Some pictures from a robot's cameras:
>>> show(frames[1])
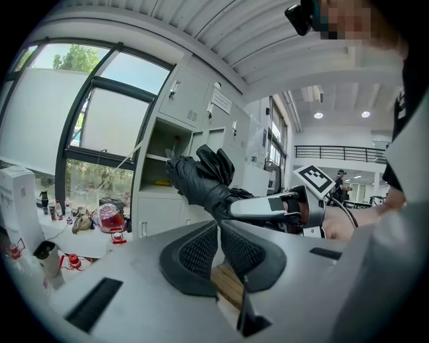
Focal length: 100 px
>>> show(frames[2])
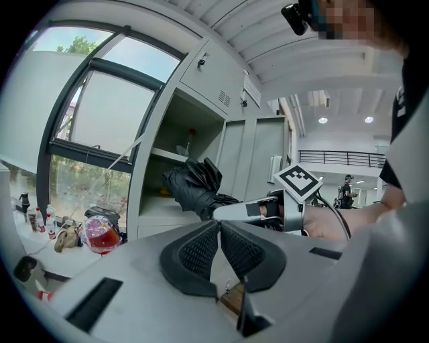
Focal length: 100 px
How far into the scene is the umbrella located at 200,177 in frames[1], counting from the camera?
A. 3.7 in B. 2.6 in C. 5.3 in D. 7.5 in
D. 7.5 in
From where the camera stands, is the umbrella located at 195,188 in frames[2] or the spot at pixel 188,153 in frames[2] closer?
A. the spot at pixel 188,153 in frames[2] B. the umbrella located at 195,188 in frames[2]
B. the umbrella located at 195,188 in frames[2]
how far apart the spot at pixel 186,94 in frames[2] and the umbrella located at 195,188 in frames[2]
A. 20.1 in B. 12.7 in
B. 12.7 in
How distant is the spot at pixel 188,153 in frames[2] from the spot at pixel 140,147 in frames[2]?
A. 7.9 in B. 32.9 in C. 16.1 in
C. 16.1 in
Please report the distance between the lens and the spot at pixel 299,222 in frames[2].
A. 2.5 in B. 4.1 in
B. 4.1 in
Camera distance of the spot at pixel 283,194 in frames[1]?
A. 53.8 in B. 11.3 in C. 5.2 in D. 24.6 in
C. 5.2 in
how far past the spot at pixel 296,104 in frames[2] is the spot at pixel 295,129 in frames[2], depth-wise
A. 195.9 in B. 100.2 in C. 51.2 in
C. 51.2 in
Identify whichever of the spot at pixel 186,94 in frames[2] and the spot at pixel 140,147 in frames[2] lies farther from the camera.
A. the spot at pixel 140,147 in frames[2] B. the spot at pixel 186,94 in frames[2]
B. the spot at pixel 186,94 in frames[2]
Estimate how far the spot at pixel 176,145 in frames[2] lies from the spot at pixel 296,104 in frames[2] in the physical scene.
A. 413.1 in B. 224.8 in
B. 224.8 in
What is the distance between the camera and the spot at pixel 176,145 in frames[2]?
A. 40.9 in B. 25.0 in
B. 25.0 in
